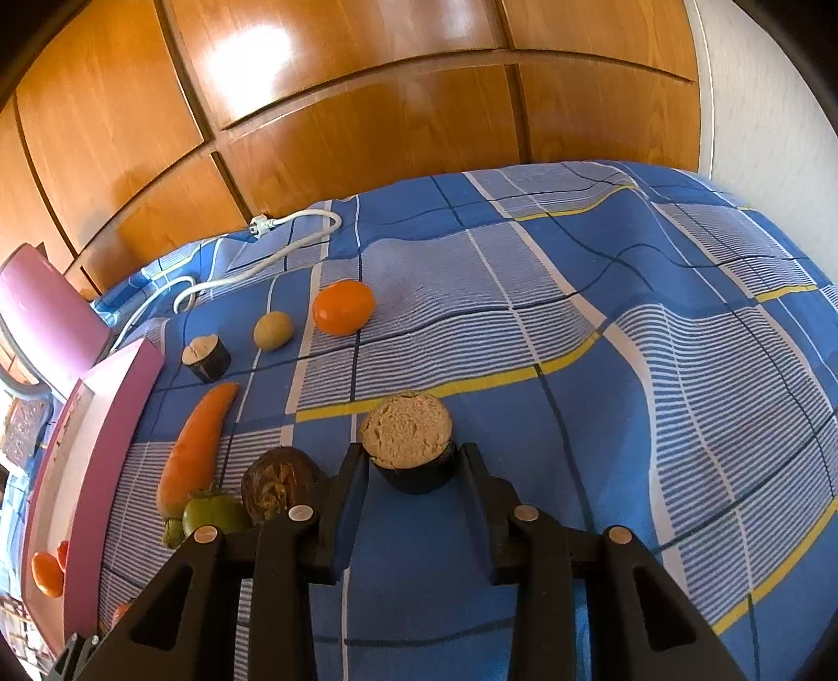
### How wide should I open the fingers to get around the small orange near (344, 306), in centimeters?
about 3.8 cm

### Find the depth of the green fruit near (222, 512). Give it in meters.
about 0.106 m

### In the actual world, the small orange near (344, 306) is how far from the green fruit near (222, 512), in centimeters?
about 12.9 cm

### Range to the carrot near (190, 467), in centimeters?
about 13.1 cm

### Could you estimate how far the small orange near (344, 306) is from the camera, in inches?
about 7.3 in

